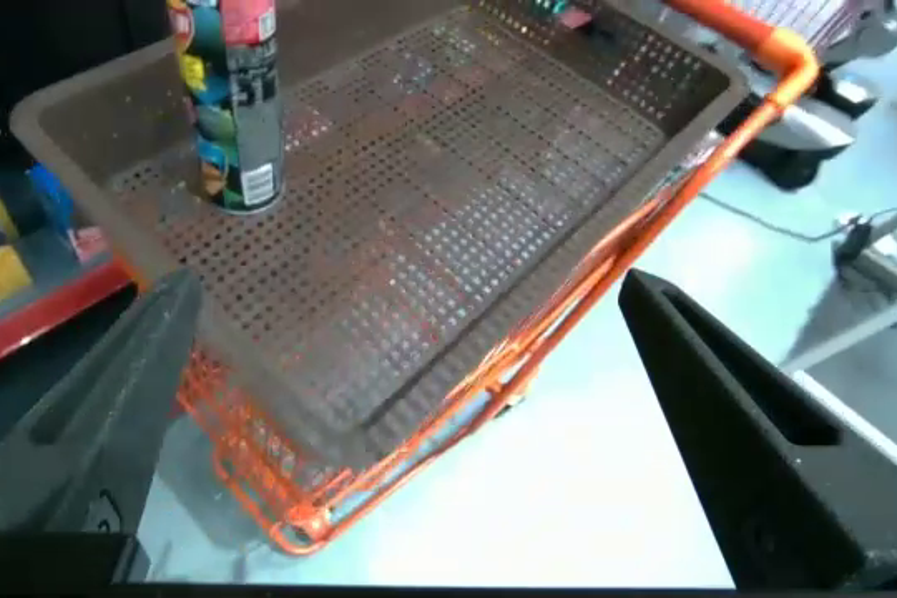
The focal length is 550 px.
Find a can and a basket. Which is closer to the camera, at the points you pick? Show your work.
Can: at (221, 27), depth ~ 31.9 cm
Basket: at (487, 140), depth ~ 53.7 cm
Depths: 31.9 < 53.7
Closer to the camera: can
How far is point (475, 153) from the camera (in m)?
0.525
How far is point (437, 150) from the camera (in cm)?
52.0
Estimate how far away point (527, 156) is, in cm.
53.3
